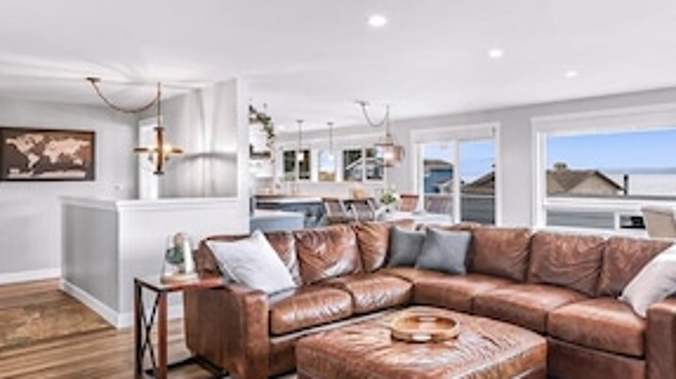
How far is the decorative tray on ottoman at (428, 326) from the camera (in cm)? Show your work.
Edges: (389, 327), (458, 326)
True size ≈ 35.5 cm
Size in the image = √((458 − 389)² + (327 − 326)²) = 69 px
Focal length ≈ 550 px
Depth = focal length × true size ÷ size in the image = 550 × 35.5 ÷ 69 = 283.0 cm
